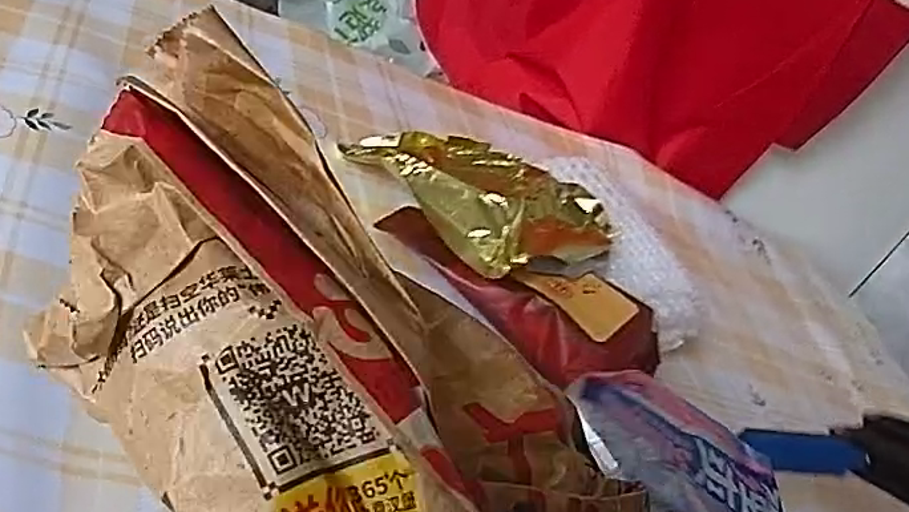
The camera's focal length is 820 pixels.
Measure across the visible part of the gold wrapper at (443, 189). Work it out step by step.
Real span: about 14.6 cm
Edge pixels: (342, 143), (590, 257)
Span in the image = sqrt((590 - 342)^2 + (257 - 143)^2) = 273 px
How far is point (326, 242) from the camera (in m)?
0.126
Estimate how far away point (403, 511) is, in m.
0.102
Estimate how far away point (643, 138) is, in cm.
65.5
